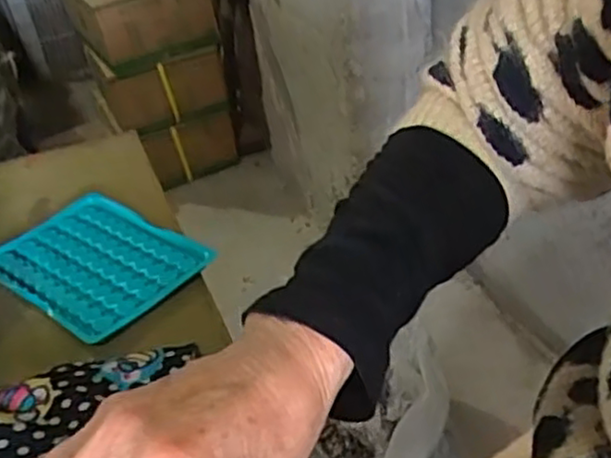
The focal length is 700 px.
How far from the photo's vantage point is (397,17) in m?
1.31

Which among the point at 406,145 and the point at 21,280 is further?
the point at 21,280

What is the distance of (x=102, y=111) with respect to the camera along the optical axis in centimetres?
202.1

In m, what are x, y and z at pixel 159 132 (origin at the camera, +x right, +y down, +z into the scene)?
(-0.388, -0.259, 1.889)

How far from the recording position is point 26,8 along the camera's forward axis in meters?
2.51

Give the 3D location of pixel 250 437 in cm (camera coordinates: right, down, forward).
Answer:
(-2.0, 7.5, 25.2)

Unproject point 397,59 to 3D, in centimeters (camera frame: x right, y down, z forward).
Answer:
(17.9, -32.8, 134.0)

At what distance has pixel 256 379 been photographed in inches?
10.53

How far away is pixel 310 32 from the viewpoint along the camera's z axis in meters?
1.31

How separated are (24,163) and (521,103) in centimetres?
40.5

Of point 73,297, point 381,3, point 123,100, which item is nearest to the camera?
point 73,297

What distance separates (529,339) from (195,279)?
1.08 metres

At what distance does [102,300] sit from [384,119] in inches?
37.56

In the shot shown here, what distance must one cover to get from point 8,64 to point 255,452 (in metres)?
1.82

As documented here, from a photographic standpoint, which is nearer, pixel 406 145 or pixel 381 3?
pixel 406 145

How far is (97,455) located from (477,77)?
23.7 cm

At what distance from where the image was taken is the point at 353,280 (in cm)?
30.9

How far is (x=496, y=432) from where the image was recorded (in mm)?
1177

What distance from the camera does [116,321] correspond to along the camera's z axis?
15.67 inches

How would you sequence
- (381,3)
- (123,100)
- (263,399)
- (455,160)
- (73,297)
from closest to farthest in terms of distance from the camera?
(263,399) → (455,160) → (73,297) → (381,3) → (123,100)

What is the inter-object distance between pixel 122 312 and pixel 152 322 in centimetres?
2.0

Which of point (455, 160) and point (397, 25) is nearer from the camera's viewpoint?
point (455, 160)

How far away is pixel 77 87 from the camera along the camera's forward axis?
8.221 feet
